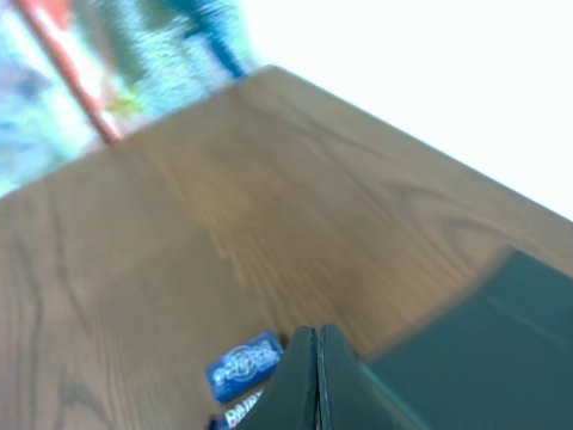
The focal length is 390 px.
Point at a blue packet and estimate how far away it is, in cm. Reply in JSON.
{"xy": [245, 366], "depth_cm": 38.1}
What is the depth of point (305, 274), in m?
0.472
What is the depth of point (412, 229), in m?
0.488
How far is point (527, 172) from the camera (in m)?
0.485
